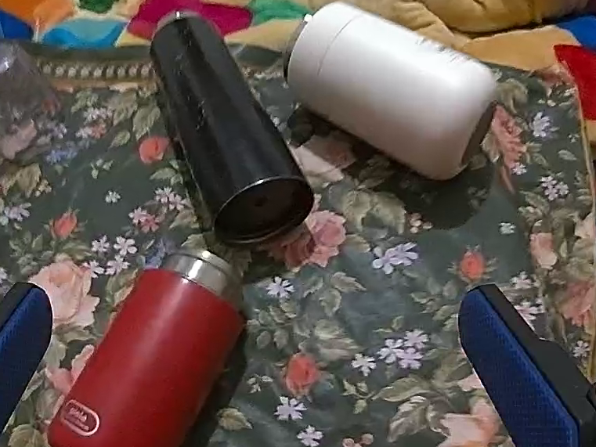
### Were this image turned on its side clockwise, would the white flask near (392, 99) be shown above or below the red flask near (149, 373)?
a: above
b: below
b: below

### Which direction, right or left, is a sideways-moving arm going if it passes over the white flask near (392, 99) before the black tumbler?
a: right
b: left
b: left

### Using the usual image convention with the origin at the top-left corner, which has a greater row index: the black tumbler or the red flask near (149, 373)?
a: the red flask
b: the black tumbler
a: the red flask

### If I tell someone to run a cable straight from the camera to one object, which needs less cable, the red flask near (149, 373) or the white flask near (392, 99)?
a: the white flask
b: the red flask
b: the red flask

